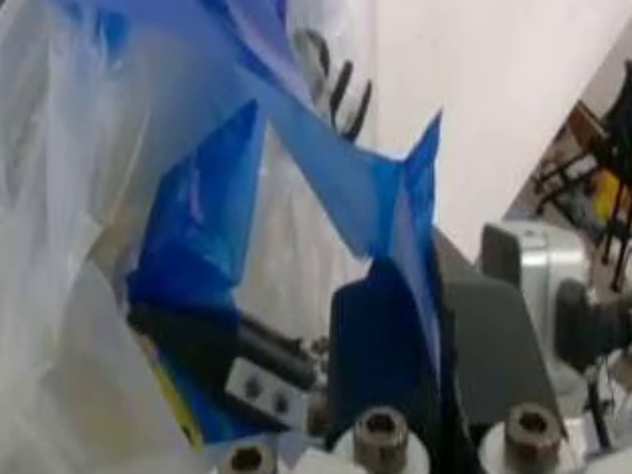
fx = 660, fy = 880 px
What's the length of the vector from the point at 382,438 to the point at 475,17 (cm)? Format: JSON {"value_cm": 43.4}
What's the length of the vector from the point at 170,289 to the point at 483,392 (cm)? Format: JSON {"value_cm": 14.5}
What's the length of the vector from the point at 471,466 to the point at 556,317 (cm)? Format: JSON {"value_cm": 14.6}
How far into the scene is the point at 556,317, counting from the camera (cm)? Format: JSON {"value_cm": 22.2}
